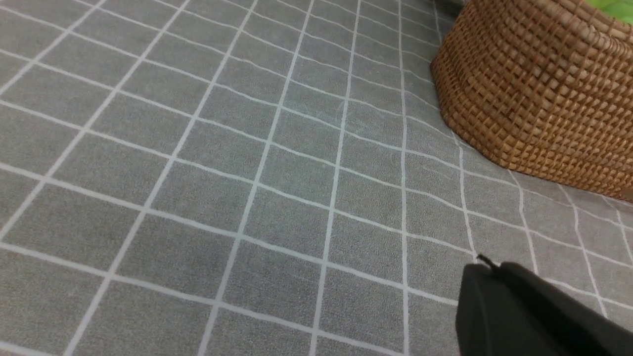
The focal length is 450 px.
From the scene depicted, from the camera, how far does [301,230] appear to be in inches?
9.50

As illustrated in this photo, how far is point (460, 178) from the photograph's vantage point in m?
0.324

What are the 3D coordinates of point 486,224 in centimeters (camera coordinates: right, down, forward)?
(11.2, 2.8, 30.0)

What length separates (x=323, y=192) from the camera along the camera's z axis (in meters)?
0.267

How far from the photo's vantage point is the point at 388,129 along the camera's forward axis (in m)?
0.335

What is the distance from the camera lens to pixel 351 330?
21.2 cm

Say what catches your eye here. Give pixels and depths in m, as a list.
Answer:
- basket (539, 84): 0.310 m

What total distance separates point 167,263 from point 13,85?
0.448 feet

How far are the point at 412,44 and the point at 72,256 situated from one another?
1.222ft

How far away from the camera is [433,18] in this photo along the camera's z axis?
52.2 cm

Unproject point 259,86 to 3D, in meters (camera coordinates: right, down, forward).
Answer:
(-0.042, -0.069, 0.318)

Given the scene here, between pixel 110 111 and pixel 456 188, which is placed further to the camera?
pixel 456 188

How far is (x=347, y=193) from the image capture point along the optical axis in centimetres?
27.4

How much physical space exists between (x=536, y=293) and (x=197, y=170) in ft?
0.622

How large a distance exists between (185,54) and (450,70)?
0.216m

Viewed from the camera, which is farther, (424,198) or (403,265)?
(424,198)

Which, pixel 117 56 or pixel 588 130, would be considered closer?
pixel 117 56

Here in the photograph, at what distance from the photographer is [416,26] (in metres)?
0.489
